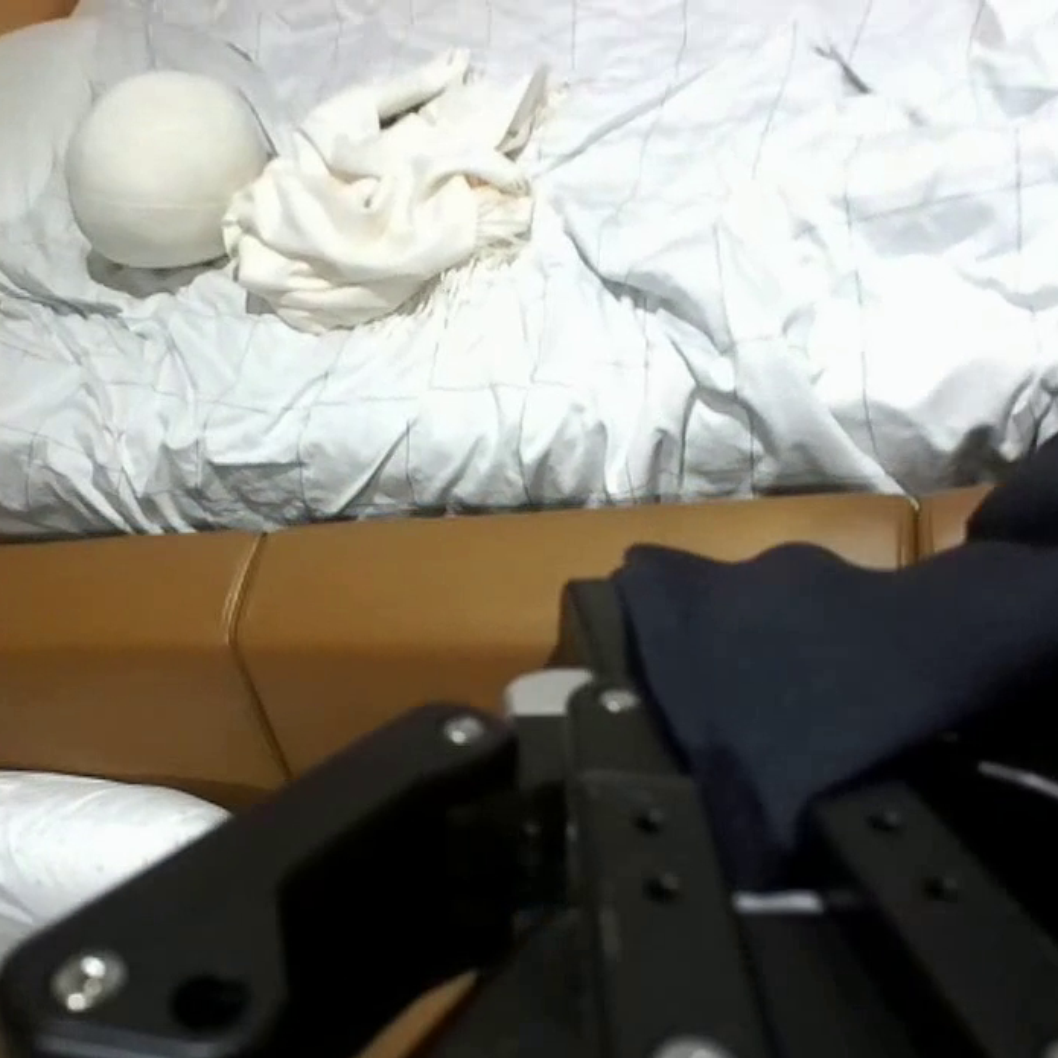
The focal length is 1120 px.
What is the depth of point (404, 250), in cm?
148.9
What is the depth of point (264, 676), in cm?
107.5
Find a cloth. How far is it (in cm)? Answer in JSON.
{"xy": [384, 200], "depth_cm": 151.8}
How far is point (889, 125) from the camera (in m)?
1.258
